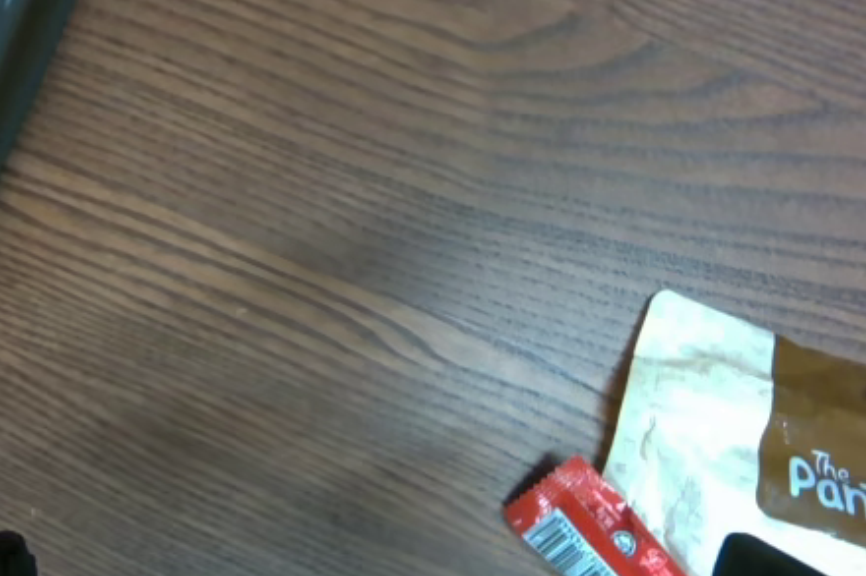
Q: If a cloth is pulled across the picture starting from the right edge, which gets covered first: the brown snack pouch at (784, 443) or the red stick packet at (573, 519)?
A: the brown snack pouch
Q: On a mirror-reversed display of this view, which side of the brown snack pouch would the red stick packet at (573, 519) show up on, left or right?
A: right
